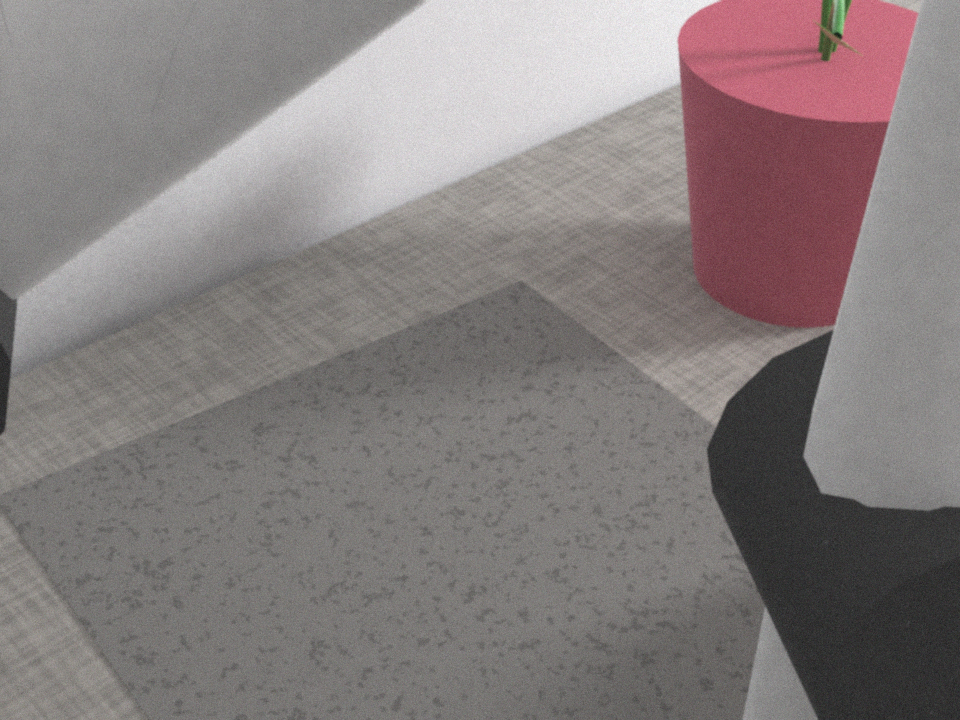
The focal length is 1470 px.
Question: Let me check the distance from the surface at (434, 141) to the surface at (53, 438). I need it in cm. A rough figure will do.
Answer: ~26 centimeters

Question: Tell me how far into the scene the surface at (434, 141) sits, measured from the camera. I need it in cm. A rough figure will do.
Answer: ~77 centimeters

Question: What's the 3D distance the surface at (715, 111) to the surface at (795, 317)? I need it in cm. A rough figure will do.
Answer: ~11 centimeters

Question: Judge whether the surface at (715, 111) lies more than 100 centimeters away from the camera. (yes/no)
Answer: no

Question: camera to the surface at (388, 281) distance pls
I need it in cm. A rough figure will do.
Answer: ~71 centimeters

